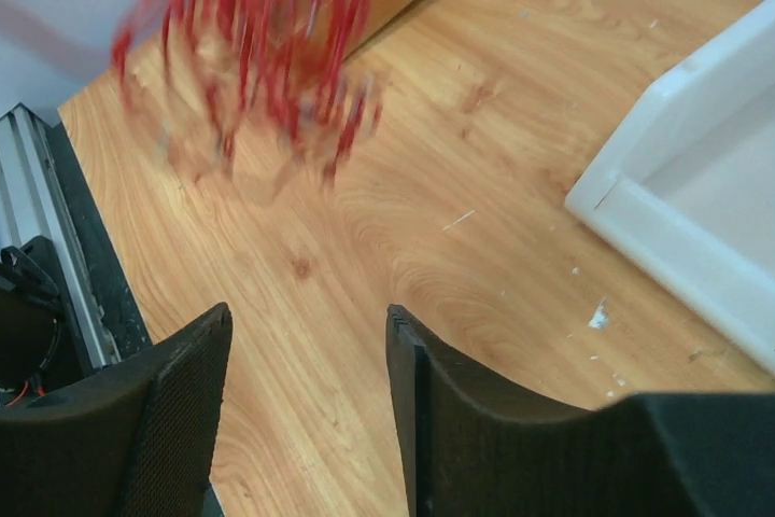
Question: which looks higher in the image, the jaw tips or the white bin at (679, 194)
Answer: The white bin at (679, 194).

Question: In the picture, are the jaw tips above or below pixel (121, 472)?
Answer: Above.

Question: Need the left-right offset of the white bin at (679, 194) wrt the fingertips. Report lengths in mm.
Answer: 196 mm right.

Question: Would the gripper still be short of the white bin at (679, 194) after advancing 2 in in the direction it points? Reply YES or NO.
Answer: YES

